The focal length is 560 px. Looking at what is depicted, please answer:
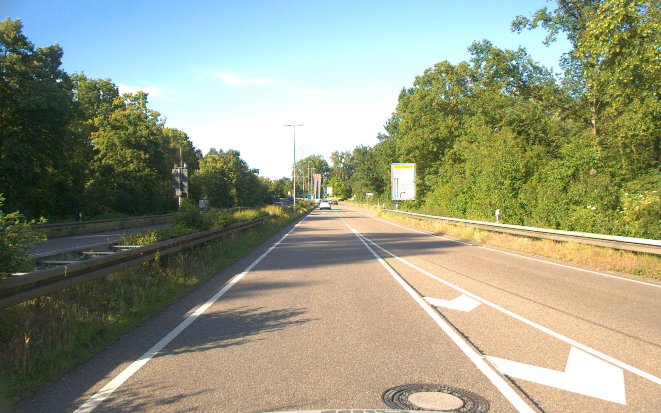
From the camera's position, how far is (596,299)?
941 cm

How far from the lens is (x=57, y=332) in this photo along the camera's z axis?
18.6 ft

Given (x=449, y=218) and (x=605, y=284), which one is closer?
(x=605, y=284)

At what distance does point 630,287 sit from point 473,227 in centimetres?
1294

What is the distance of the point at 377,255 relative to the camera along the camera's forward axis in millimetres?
16986

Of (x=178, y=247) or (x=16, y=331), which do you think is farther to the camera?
(x=178, y=247)

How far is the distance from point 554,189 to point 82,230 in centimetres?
2704

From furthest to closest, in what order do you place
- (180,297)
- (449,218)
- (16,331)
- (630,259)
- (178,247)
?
(449,218)
(630,259)
(178,247)
(180,297)
(16,331)

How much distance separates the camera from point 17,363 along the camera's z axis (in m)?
4.95

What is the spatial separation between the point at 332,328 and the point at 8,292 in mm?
3610

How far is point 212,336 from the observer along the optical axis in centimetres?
650

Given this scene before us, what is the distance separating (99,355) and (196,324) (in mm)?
1605

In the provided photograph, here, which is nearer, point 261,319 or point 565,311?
point 261,319

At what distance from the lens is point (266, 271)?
12.6m

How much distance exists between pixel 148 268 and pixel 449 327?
222 inches

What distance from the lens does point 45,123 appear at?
1383 inches

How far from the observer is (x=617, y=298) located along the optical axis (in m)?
9.60

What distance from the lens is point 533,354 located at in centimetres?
586

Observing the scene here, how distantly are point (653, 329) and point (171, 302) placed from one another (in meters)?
6.87

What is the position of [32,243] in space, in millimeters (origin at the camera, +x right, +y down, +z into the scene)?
(-3328, 419, 6107)

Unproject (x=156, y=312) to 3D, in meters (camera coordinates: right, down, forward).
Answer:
(-2.57, 1.49, 7.96)

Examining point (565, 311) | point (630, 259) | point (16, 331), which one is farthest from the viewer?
point (630, 259)

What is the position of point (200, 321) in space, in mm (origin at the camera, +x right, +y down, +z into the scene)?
(-1803, 1496, 7384)
